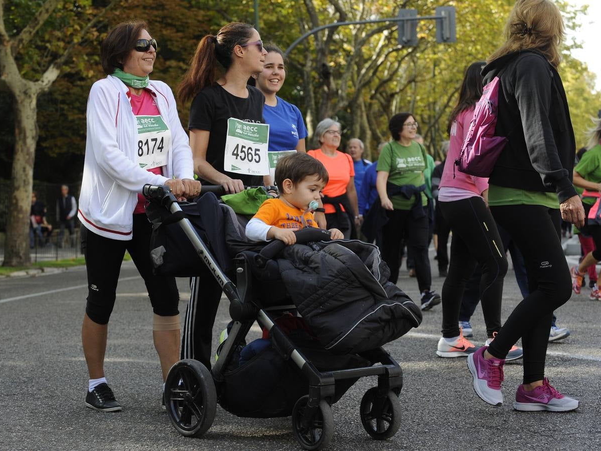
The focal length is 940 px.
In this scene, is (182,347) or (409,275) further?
(409,275)

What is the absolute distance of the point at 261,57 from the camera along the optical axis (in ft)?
17.7

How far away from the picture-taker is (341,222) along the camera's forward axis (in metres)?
10.1

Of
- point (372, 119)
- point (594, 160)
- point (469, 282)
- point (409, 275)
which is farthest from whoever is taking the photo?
point (372, 119)

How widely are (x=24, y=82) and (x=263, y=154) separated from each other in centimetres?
1448

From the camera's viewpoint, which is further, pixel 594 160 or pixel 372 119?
pixel 372 119

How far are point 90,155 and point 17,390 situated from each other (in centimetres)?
165

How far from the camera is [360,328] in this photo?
3887mm

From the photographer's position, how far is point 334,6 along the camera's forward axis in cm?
2706

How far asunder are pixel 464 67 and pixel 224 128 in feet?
125

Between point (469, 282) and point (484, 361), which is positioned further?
point (469, 282)

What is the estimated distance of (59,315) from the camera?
967 cm

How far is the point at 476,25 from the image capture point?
1376 inches

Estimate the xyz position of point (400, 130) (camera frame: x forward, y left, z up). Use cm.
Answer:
(945, -101, 96)

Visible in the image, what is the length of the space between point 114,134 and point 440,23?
20.7 metres

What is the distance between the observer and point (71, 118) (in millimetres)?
32081

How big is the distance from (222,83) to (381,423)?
87.6 inches

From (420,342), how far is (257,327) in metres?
1.66

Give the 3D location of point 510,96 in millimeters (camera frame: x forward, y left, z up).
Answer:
(4822, -1082, 664)

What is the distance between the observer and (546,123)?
4.59 meters

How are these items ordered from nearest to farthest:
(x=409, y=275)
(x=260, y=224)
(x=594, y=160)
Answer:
(x=260, y=224) → (x=594, y=160) → (x=409, y=275)

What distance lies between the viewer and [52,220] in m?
35.6

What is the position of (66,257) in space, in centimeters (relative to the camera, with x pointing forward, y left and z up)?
(2421, 606, -82)
